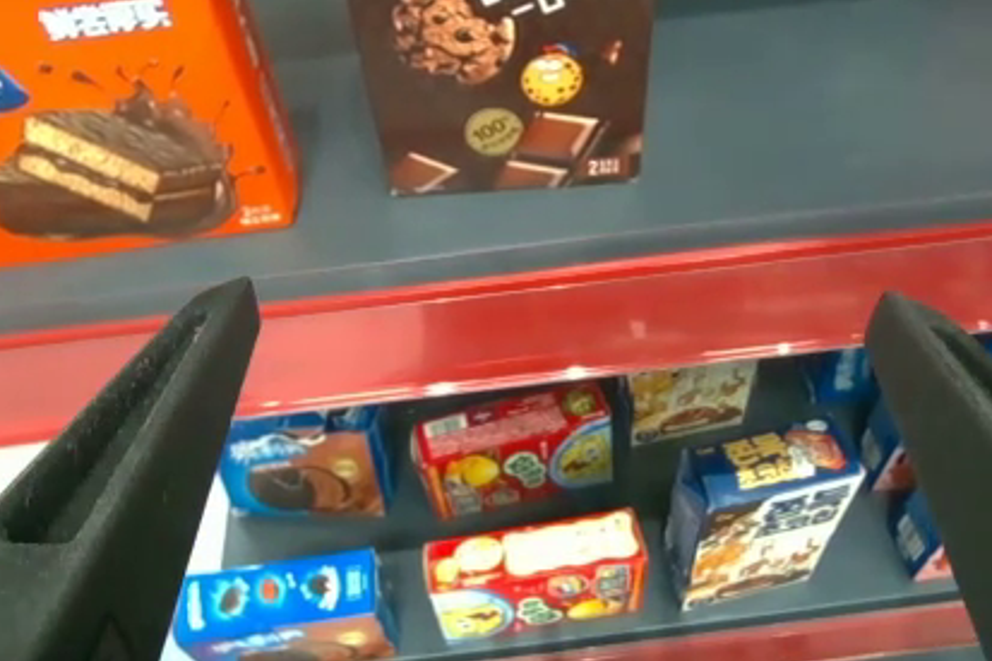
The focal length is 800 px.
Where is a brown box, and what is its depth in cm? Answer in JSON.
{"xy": [503, 1], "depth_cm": 20.5}
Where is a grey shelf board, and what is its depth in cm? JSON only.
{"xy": [923, 75], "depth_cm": 29.4}
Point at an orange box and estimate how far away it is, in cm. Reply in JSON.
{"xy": [6, 104], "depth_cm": 21.0}
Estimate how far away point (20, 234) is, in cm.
24.2
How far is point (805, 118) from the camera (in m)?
0.279
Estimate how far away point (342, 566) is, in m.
0.492
